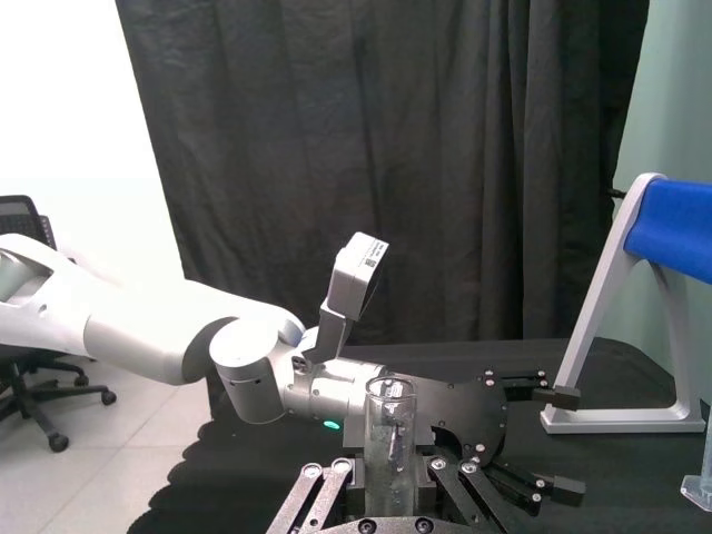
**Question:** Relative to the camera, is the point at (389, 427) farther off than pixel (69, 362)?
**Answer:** nope

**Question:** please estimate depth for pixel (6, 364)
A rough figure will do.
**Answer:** 186 cm

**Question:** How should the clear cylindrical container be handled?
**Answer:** Gently and upright, without squeezing hard.

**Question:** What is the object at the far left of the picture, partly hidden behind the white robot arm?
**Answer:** It is a black office chair on casters.

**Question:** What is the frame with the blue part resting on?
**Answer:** The black-covered table.

